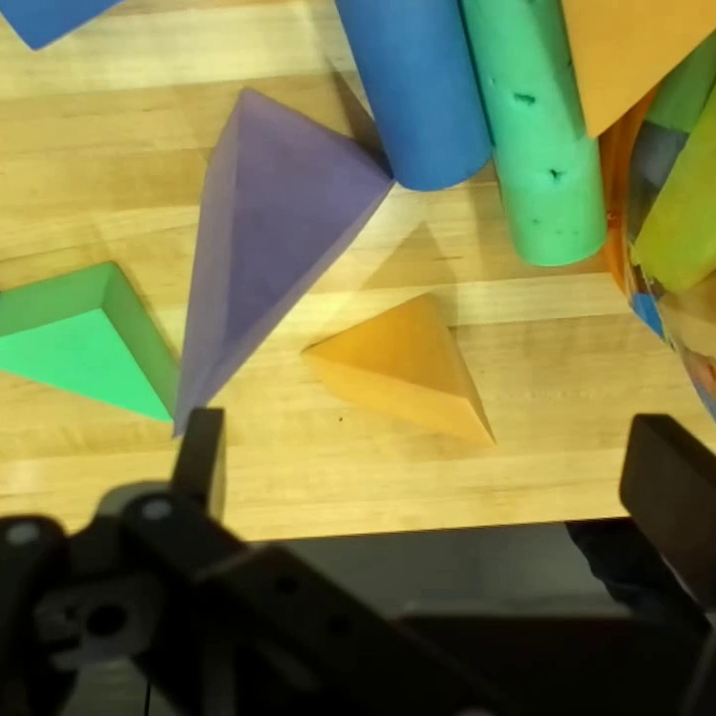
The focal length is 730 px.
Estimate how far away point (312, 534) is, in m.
0.47
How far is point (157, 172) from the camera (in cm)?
30.1
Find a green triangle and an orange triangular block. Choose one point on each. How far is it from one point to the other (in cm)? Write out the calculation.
Green triangle: pixel (70, 336), depth ≈ 30.9 cm
Orange triangular block: pixel (388, 364), depth ≈ 32.8 cm
Gap across the image ≈ 13.8 cm
Depth gap = 32.8 − 30.9 = 1.9 cm
Straight-line distance = √(gap across the image² + depth gap²) = √(13.8² + 1.9²) = 13.9 cm
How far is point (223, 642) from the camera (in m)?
0.09
